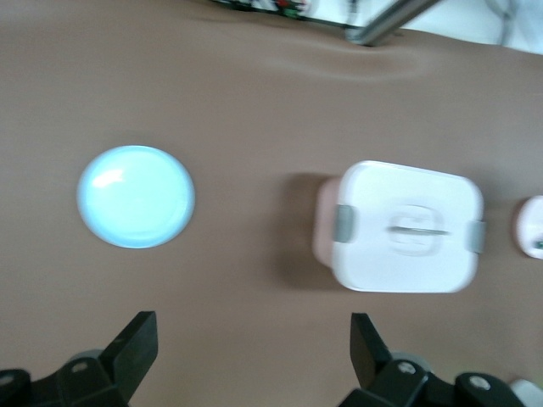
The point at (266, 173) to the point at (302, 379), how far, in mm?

Best guess: 463 millimeters.

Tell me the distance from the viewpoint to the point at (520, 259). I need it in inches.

It's about 37.6 inches away.

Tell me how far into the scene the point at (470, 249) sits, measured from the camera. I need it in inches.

Close to 26.7 inches.

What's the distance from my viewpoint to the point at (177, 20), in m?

That's 0.619 meters.

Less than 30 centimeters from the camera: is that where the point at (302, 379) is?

No.

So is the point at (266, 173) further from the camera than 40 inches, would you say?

No.

